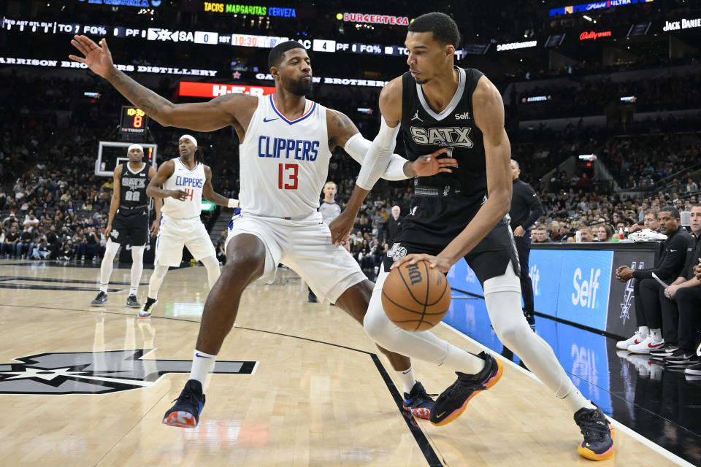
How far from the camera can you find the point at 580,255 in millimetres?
7605

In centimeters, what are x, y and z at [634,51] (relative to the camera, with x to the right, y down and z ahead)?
(1575, -1012, 3281)

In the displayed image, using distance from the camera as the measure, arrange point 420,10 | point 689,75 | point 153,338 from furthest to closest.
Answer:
1. point 420,10
2. point 689,75
3. point 153,338

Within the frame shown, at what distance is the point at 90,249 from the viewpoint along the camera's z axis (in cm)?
2073

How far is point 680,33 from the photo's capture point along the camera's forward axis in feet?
97.6

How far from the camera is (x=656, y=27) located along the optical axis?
28.8 metres

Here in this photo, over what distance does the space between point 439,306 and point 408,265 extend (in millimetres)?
218

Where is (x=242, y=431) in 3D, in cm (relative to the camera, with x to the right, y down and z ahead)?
(-53, 97, 288)

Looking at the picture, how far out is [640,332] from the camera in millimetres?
5758

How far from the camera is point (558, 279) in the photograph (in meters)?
8.17

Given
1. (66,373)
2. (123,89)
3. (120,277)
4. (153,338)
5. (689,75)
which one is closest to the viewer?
(123,89)

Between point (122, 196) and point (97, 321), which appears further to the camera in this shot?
point (122, 196)

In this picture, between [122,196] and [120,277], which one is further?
[120,277]

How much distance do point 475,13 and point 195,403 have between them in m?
37.3

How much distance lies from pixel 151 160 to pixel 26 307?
34.3ft

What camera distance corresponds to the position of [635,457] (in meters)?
2.66

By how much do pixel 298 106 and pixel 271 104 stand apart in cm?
17

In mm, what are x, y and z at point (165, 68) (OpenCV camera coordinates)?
(-9975, -8912, 31844)

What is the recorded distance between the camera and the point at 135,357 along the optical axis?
4562 mm

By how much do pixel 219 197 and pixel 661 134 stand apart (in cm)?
2727

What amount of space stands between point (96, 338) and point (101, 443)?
2.97 meters

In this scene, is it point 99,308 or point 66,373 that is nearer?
point 66,373

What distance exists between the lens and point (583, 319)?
7.46 metres
